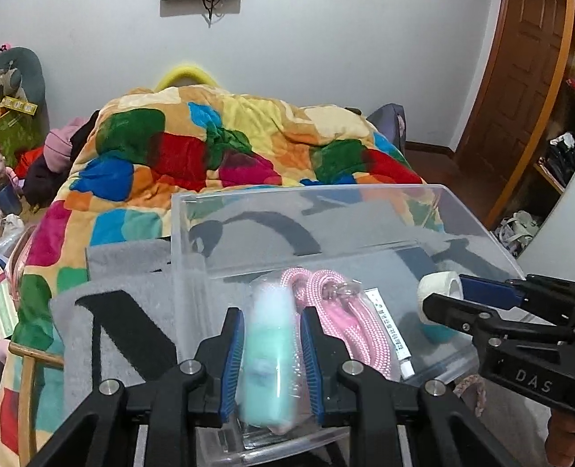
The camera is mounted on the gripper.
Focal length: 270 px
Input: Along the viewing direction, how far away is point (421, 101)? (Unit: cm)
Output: 173.1 cm
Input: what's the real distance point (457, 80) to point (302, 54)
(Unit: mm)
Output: 1327 mm
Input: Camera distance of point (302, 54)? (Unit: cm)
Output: 134.7 cm
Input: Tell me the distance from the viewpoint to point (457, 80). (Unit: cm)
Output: 162.8 cm
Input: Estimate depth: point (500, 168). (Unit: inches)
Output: 62.4 in
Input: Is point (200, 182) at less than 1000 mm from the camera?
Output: yes
